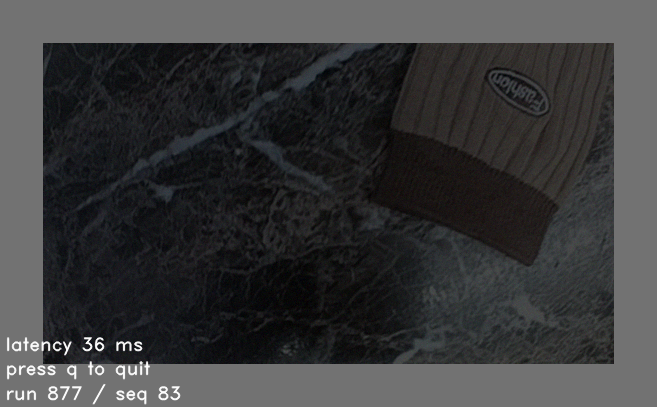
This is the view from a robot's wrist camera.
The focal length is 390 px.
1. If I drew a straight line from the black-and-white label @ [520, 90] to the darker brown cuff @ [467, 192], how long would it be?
1.8 inches
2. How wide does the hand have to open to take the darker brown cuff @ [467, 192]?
That'd be about 1.1 inches.
